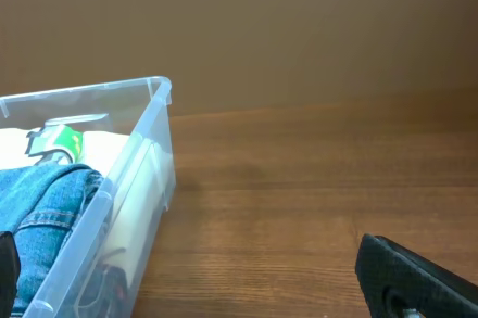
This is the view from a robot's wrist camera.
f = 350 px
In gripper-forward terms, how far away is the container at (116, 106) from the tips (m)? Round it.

Approximately 0.34m.

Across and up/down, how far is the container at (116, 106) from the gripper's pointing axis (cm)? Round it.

Left by 10cm, down by 10cm.

